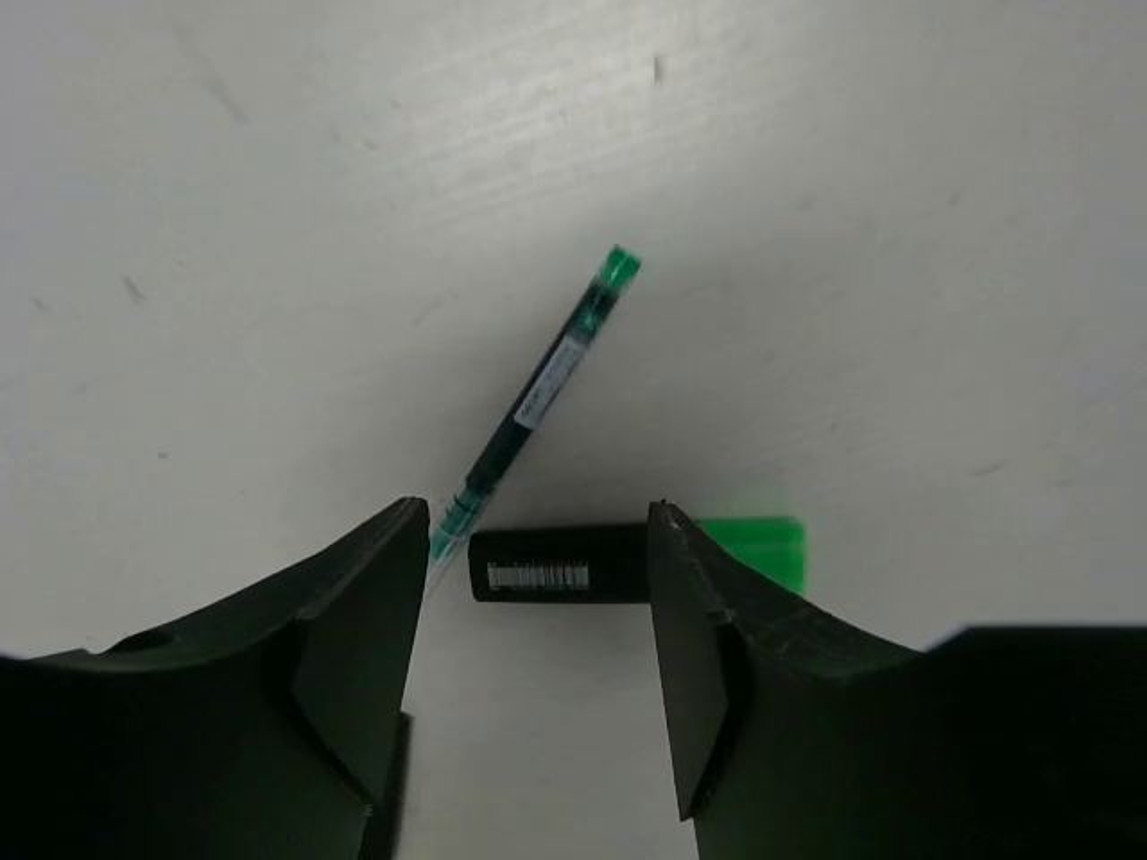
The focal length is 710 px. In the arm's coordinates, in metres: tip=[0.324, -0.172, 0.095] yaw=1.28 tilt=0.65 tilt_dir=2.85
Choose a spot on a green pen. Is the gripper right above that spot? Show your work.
Green pen: pixel (560, 362)
Going straight down, the gripper lands at: (545, 435)
Error right in the picture ≈ 0.004 m
Error up in the picture ≈ 0.024 m
Picture right, in the arm's axes = (cos(yaw), sin(yaw)) = (cos(1.28), sin(1.28)) = (0.287, 0.958)
Picture up, in the arm's axes = (-sin(yaw), cos(yaw)) = (-0.958, 0.287)
Move = error right × picture right + error up × picture up = 0.004 × (0.287, 0.958) + 0.024 × (-0.958, 0.287) = (-0.022, 0.011) m
Goal = tip + move = (0.324, -0.172) + (-0.022, 0.011) = (0.302, -0.161) m
Length of the move = √((-0.022)² + 0.011²) = 0.025 m
Lined up (within 0.02 m)? 0.025 ≥ 0.02, so no
